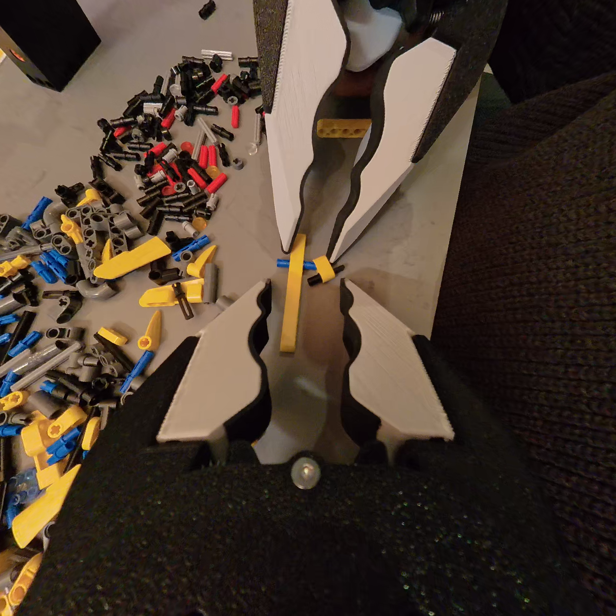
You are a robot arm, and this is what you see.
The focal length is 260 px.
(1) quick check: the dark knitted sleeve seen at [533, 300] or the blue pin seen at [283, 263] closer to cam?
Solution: Should be the dark knitted sleeve.
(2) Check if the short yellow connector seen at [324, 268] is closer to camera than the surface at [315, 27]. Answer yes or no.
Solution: no
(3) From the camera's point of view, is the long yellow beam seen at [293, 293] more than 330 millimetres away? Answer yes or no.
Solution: no
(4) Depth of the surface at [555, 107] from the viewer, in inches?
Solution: Maybe 6.8 inches.
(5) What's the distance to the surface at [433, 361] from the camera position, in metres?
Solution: The surface at [433, 361] sits about 0.083 metres away.
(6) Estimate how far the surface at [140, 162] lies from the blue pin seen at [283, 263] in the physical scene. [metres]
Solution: 0.125 metres or so.
